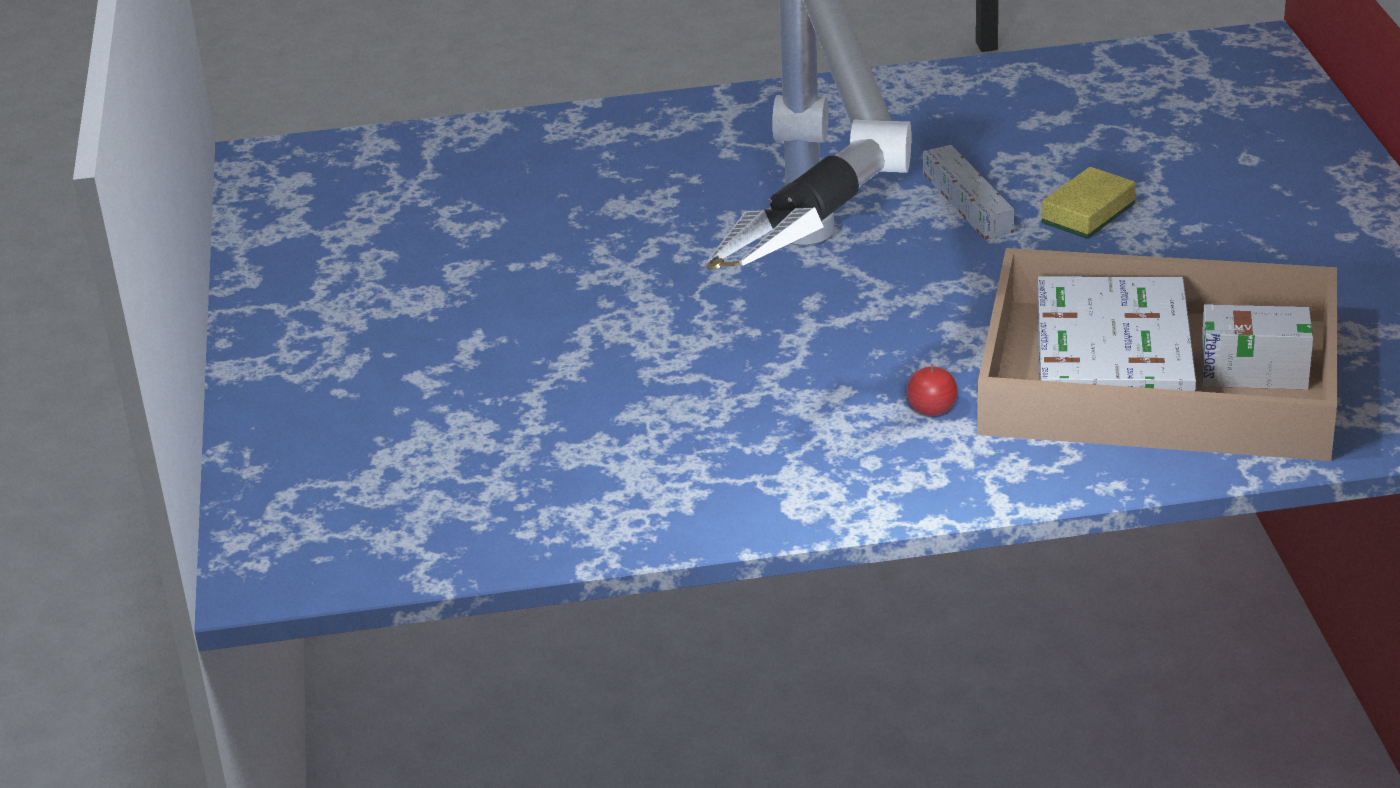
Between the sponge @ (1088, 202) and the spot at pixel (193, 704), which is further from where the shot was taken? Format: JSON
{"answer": "sponge @ (1088, 202)"}

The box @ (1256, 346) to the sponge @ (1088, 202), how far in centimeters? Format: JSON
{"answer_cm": 43}

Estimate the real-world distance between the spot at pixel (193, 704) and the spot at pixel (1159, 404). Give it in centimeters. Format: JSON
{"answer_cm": 113}

